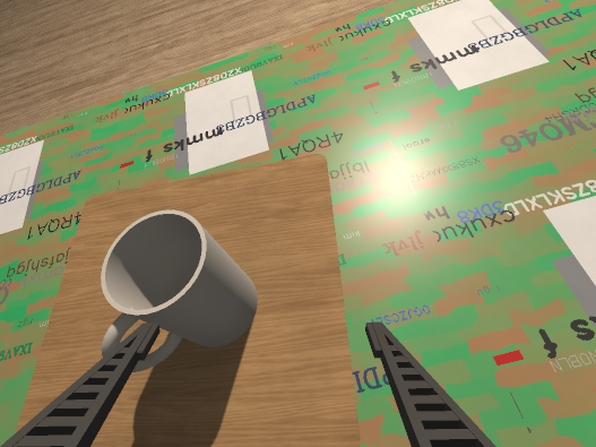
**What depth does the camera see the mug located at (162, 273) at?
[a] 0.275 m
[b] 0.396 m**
a

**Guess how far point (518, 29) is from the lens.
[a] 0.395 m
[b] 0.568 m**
a

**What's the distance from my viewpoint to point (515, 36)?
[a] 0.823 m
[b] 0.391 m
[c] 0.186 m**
b

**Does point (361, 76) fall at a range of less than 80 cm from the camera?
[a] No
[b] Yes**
b

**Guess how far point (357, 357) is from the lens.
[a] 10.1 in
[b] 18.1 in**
a

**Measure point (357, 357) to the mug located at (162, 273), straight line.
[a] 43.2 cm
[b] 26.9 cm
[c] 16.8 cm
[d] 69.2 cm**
c

